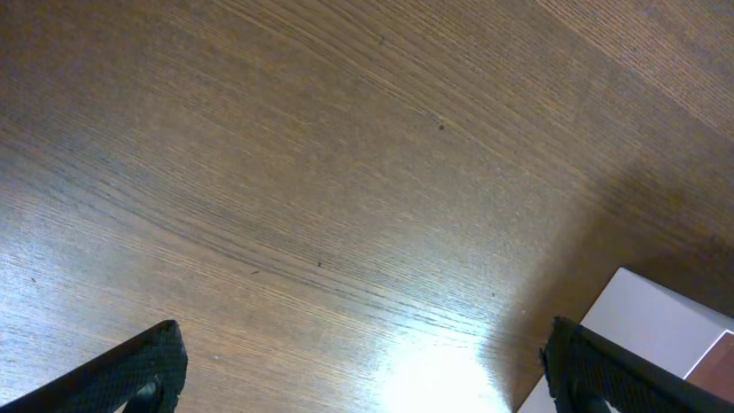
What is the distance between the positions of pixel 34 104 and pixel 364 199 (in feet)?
0.74

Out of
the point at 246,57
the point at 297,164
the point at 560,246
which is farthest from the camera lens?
the point at 560,246

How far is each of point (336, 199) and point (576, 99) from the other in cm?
20.1

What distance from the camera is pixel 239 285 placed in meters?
0.29

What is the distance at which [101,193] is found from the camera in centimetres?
25.8

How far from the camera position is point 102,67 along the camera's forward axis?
235 millimetres

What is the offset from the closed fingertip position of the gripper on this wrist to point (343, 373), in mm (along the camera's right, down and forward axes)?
(-22, 116, 241)

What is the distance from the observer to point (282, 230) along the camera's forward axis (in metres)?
0.29

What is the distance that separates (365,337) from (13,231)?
0.27m

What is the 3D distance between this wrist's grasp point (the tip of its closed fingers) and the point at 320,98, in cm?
20.1

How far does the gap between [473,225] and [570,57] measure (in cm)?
14.6

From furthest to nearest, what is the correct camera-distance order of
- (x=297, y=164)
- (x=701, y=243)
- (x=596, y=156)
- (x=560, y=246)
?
(x=701, y=243) > (x=560, y=246) > (x=596, y=156) > (x=297, y=164)

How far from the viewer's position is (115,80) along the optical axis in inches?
9.38

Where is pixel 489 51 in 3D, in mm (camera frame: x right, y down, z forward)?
(87, -113, 267)

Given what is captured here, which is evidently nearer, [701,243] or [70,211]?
[70,211]

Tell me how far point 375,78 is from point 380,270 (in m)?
0.15

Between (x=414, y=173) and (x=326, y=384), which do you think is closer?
(x=414, y=173)

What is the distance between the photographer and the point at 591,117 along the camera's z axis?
29.4 cm

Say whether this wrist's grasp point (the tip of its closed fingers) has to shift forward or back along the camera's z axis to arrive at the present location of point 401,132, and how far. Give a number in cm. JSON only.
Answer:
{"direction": "forward", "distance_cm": 18.0}

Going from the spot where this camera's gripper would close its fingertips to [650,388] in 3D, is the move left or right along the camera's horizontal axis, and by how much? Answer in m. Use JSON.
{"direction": "right", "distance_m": 0.048}

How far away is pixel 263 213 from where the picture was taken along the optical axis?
280 mm

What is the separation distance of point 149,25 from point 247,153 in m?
0.10

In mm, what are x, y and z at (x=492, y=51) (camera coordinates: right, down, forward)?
(89, -113, 267)

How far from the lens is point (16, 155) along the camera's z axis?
0.798ft

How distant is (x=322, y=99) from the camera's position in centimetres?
26.1

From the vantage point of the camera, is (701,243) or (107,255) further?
(701,243)

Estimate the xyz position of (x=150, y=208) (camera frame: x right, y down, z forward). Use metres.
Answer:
(-0.157, 0.000, 0.266)
